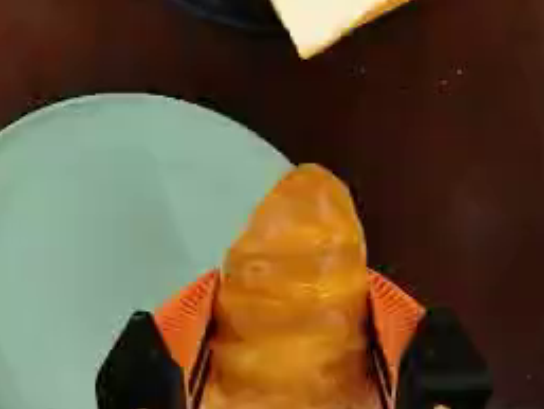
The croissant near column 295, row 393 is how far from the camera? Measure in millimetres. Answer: 157 millimetres
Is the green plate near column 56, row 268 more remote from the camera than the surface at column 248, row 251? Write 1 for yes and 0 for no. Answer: 1
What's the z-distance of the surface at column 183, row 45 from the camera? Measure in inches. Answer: 11.0 inches
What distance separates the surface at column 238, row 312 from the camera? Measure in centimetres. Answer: 16.2 centimetres
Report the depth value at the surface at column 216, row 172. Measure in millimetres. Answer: 277 millimetres
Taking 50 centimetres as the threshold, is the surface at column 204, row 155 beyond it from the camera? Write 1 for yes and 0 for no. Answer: 0
